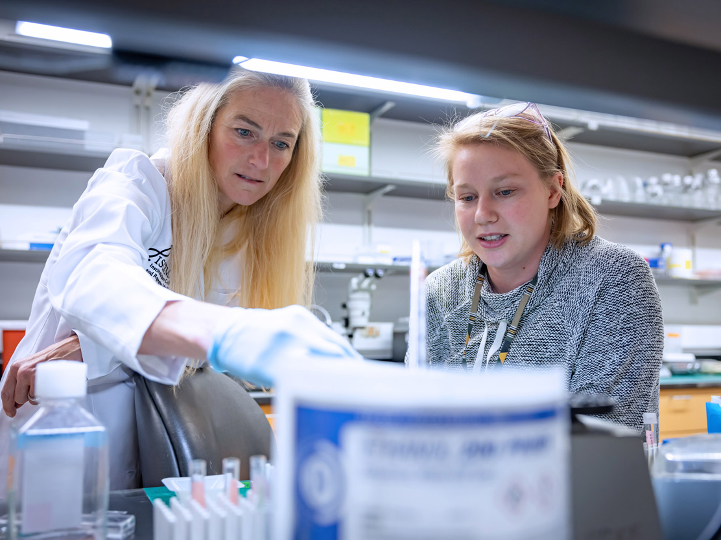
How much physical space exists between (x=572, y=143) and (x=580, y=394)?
3118 millimetres

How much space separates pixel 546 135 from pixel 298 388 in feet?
4.00

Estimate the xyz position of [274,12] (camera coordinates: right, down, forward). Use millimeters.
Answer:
(-49, -148, 342)

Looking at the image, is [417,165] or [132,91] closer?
[132,91]

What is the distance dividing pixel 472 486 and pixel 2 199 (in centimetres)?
294

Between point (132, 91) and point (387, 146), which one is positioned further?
point (387, 146)

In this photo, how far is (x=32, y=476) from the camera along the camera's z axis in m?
0.50

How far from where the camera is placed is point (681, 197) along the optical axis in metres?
3.73

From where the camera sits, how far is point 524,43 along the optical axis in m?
0.38

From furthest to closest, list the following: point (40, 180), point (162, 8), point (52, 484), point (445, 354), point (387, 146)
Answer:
point (387, 146) → point (40, 180) → point (445, 354) → point (52, 484) → point (162, 8)

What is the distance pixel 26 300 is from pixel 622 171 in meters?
3.56

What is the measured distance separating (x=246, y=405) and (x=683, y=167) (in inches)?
158

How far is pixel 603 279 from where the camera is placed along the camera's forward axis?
1.22 m

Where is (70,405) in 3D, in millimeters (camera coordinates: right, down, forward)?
(-257, 120, 527)

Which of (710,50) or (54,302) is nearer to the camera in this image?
(710,50)

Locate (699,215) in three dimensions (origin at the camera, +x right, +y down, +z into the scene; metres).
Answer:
(2.16, -0.35, 3.80)

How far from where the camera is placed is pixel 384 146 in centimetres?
341

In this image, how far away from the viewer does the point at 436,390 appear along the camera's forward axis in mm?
259

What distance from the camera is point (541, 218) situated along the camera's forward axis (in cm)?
133

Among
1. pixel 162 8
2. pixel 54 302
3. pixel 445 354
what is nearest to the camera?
pixel 162 8

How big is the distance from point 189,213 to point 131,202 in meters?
0.22

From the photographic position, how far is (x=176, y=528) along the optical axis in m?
0.44

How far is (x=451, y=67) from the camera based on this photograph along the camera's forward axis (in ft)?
1.25
